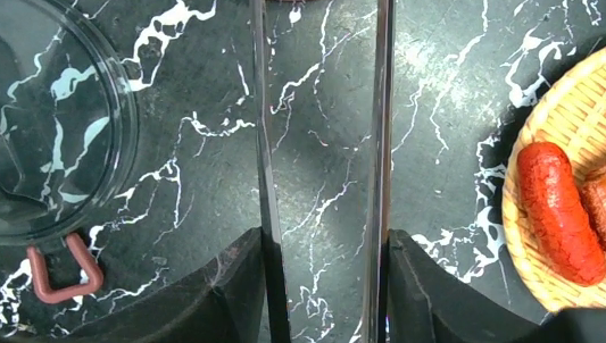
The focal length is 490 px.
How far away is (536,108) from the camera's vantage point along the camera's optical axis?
0.818 ft

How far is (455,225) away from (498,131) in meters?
0.061

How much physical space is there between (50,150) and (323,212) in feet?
0.519

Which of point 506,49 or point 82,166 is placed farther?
point 82,166

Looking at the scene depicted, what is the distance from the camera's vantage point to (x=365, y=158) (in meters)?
0.283

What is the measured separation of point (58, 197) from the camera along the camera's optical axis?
297 mm

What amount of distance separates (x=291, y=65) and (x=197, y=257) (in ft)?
0.415

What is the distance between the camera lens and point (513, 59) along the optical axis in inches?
10.48

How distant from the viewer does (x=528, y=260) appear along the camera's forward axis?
0.870 feet

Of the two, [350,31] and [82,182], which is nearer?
[350,31]

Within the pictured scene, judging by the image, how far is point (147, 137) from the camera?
0.946 feet

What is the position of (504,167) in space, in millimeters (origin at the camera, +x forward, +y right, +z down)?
(279, 118, -2)

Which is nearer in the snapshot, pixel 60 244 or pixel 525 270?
pixel 525 270

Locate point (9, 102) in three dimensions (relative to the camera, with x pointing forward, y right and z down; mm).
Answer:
(288, -161, -38)

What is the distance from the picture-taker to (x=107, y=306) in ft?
1.020

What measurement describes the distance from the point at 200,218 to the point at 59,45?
0.120m

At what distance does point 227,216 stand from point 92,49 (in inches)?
4.58

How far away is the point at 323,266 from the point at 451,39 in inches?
5.94

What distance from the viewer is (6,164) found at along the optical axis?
0.962 ft

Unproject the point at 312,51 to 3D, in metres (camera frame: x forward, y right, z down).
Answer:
(0.273, 0.006, -0.066)

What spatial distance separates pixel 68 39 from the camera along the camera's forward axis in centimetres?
27.8
